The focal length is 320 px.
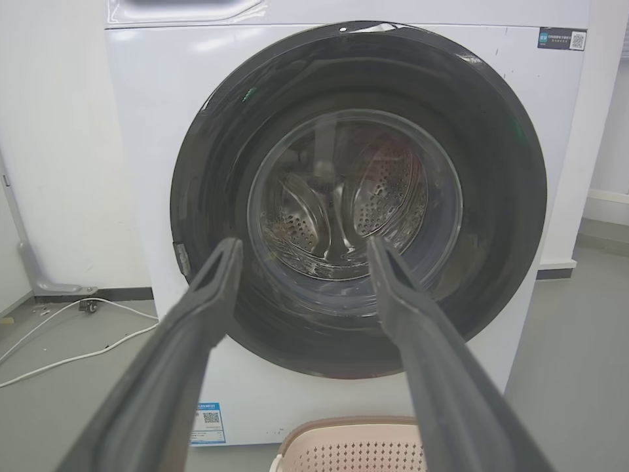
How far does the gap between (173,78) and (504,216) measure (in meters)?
0.46

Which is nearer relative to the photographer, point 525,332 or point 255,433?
point 255,433

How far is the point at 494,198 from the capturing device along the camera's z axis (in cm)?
42.2

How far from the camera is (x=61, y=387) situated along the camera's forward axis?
31.52 inches

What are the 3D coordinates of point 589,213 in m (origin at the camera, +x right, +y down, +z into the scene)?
(1.508, -0.124, 1.733)

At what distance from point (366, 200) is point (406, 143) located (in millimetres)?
102

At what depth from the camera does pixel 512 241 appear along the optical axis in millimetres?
437

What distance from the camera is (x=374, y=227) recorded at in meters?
0.52

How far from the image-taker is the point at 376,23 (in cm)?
33.7

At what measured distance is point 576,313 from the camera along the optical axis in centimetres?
103.6

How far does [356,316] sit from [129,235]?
88.6cm

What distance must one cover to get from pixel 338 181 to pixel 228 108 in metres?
0.19

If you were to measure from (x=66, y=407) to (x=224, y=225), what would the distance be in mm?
698

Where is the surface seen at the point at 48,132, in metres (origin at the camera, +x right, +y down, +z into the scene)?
(-0.795, -0.309, 0.920)

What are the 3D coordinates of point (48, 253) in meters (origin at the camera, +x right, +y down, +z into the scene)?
(-0.907, 0.060, 1.064)

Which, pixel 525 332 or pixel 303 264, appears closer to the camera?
pixel 303 264

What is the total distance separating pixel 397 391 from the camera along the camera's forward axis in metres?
0.59

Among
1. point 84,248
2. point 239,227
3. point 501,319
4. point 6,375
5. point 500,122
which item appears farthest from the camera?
point 84,248

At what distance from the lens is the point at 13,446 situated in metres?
0.65

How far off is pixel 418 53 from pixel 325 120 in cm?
13.1

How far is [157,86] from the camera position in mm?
387

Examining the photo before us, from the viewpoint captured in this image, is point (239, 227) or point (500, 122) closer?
point (500, 122)

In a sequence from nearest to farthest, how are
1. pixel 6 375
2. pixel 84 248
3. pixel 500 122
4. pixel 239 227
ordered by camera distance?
1. pixel 500 122
2. pixel 239 227
3. pixel 6 375
4. pixel 84 248
